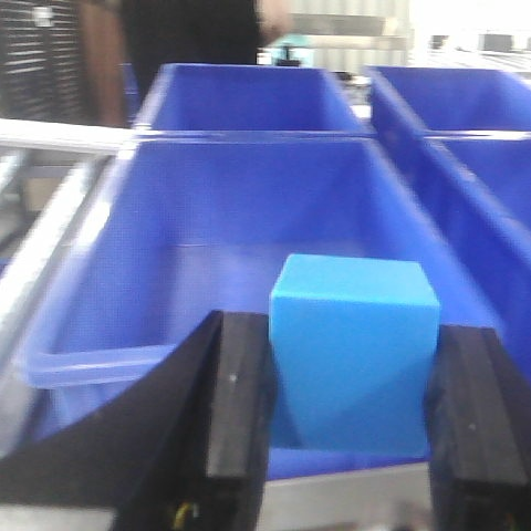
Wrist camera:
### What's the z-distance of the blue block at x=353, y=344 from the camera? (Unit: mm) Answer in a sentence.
Measured from the camera, the blue block at x=353, y=344 is 112 mm away.

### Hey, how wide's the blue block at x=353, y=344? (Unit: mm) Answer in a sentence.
The width across the blue block at x=353, y=344 works out to 33 mm.

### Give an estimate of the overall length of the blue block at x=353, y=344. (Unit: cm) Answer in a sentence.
Measured end to end, the blue block at x=353, y=344 is approximately 5.2 cm.

